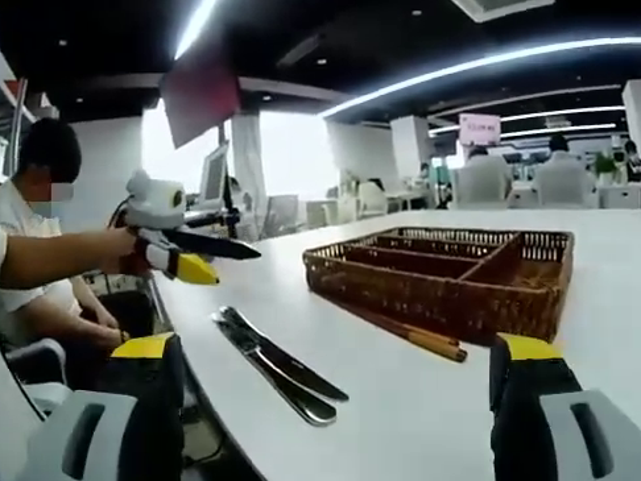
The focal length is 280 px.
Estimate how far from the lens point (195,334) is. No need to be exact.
0.3 meters

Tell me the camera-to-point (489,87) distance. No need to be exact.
3.3 meters

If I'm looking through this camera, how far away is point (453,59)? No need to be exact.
2.6 meters

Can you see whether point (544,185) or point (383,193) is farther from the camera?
point (383,193)

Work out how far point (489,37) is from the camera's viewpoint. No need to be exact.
2.0 meters

